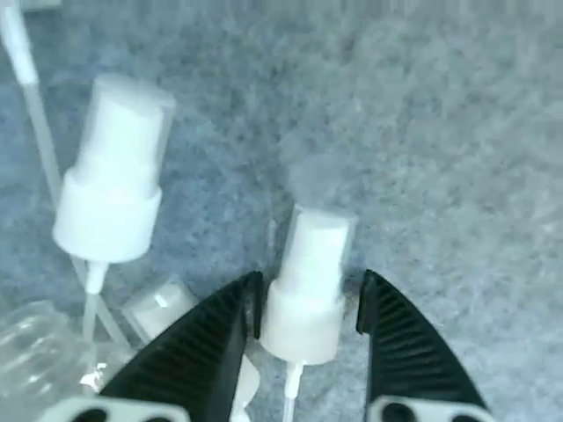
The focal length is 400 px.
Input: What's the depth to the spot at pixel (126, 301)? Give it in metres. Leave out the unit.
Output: 0.118
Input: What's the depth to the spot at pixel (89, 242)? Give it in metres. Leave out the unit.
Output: 0.091
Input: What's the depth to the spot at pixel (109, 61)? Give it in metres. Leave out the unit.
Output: 0.103
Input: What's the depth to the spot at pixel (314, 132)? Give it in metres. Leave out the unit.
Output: 0.111
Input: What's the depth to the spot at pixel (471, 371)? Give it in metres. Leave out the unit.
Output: 0.132
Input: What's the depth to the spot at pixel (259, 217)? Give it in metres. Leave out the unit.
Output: 0.115
